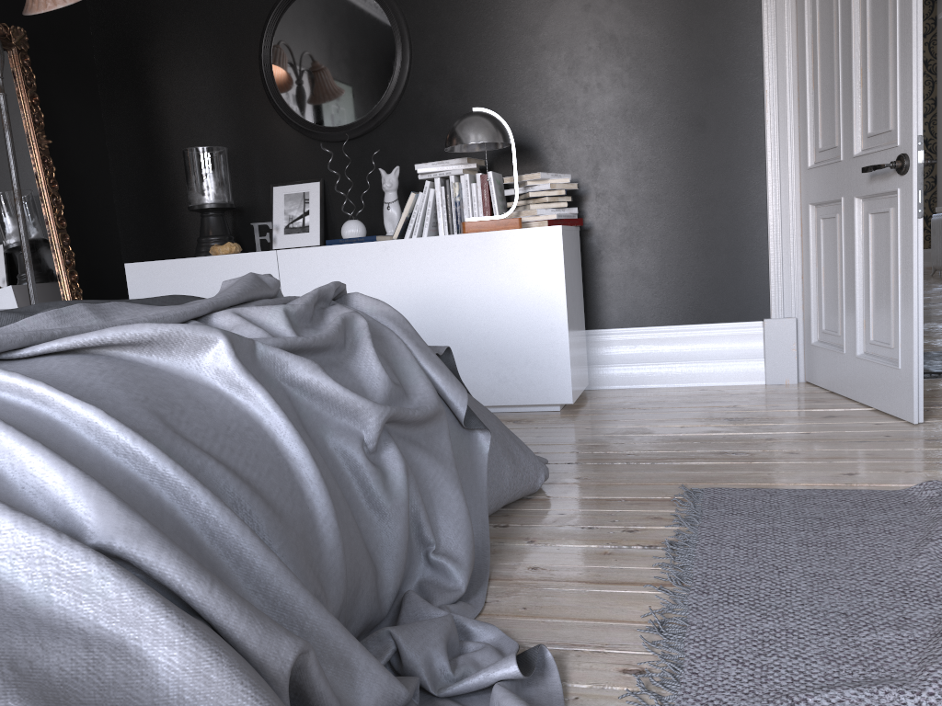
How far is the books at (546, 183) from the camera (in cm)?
417.8
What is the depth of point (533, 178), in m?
4.12
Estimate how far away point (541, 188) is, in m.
4.15
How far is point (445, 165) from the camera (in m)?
4.29
